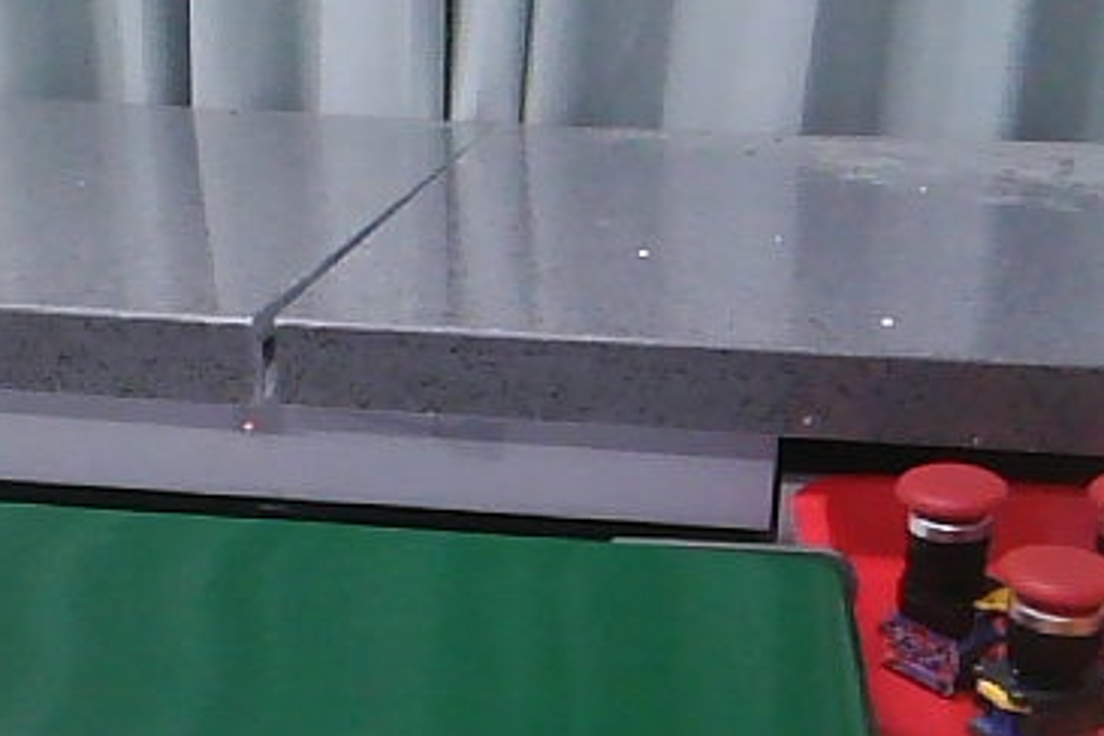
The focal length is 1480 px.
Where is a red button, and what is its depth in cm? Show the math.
Pixel: (942, 493)
Edges: (897, 493), (1005, 493)
Size in pixels = 1005 − 897 = 108 px
Actual size ≈ 3.6 cm
Depth = focal length × actual size ÷ size in pixels = 1480 × 3.6 ÷ 108 = 49.3 cm
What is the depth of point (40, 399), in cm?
67.0
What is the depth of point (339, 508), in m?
0.679
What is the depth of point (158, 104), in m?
1.299
